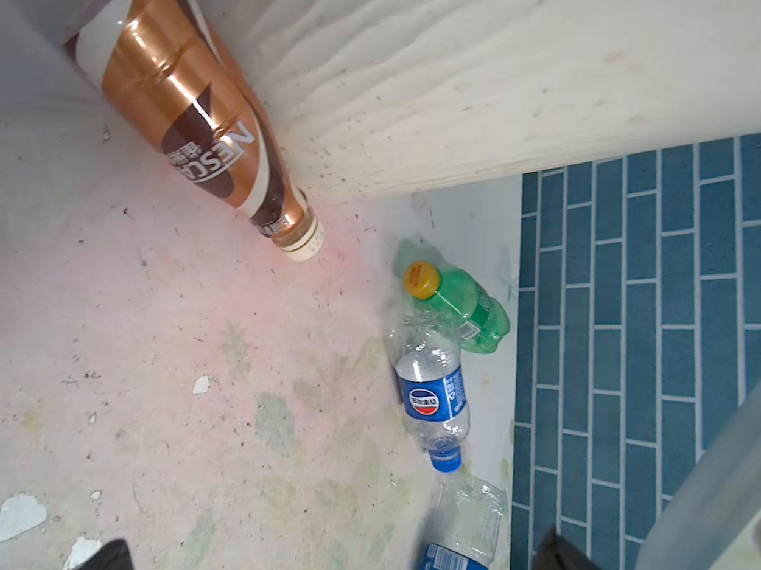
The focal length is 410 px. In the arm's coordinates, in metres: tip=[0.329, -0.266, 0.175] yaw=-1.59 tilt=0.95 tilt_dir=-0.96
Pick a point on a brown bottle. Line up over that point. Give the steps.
Brown bottle: at (146, 49)
Going straight down, the gripper lands at: (78, 438)
Error right in the image: about 0.004 m
Error up in the image: about 0.157 m
Image right, in the arm's axes = (cos(yaw), sin(yaw)) = (cos(-1.59), sin(-1.59)) = (-0.019, -1.000)
Image up, in the arm's axes = (-sin(yaw), cos(yaw)) = (1.000, -0.019)
Move = error right * image right + error up * image up = 0.004 * (-0.019, -1.000) + 0.157 * (1.000, -0.019) = (0.157, -0.007) m
New position = tip + move = (0.329, -0.266) + (0.157, -0.007) = (0.486, -0.273) m
Distance to move = sqrt(0.157^2 + (-0.007)^2) = 0.157 m
Already lined up (within 0.02 m)? 0.157 >= 0.02, so no
